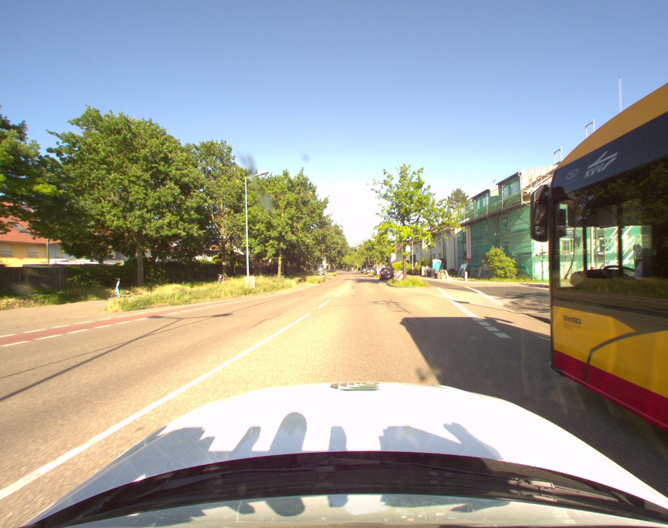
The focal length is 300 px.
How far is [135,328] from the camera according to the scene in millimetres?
9220

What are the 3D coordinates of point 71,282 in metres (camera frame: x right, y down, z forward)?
(-17.42, 1.24, 21.19)

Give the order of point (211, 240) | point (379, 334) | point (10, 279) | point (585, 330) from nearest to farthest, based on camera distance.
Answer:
point (585, 330), point (379, 334), point (10, 279), point (211, 240)

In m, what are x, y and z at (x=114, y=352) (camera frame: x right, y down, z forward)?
(-4.48, 1.80, 6.45)

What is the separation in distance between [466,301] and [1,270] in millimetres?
24447

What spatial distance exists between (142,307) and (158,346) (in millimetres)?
10046

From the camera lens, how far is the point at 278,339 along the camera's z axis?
22.1 feet

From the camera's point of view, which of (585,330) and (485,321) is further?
(485,321)

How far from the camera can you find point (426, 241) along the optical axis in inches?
961

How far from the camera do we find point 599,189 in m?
2.81

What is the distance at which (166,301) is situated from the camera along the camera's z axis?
1648 centimetres

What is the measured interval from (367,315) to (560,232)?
21.9ft

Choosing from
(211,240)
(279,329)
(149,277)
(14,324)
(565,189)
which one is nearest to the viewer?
(565,189)

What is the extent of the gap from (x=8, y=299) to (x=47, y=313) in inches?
122

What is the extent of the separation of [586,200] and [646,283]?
106cm

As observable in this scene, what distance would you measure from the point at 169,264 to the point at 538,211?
33542 millimetres

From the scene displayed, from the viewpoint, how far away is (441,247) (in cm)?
5086

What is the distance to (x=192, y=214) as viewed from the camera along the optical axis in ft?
75.0

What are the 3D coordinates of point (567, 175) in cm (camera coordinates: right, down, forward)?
(269, -101, 334)

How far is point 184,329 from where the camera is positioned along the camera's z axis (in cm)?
859

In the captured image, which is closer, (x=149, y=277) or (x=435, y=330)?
(x=435, y=330)

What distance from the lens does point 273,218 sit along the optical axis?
26.8m

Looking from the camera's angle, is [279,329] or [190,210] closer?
[279,329]
